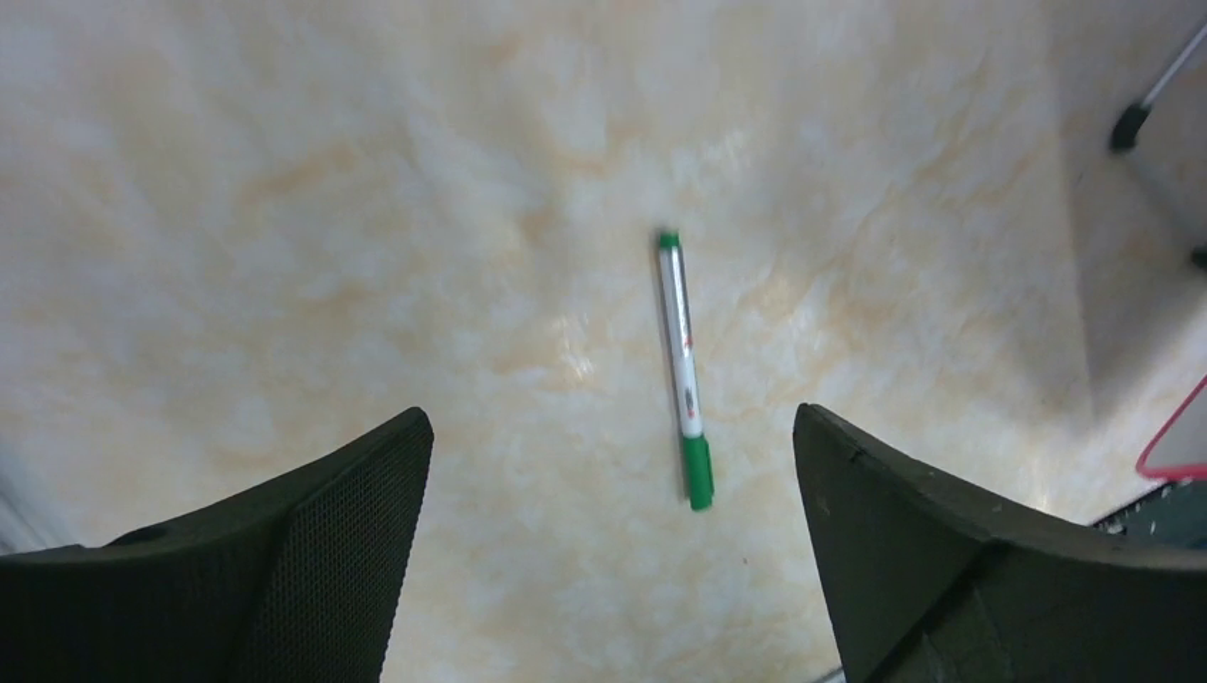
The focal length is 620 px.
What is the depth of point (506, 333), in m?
0.280
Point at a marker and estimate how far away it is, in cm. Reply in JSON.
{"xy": [682, 367], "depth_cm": 30.4}
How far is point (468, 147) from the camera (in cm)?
25.7
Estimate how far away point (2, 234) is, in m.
0.226
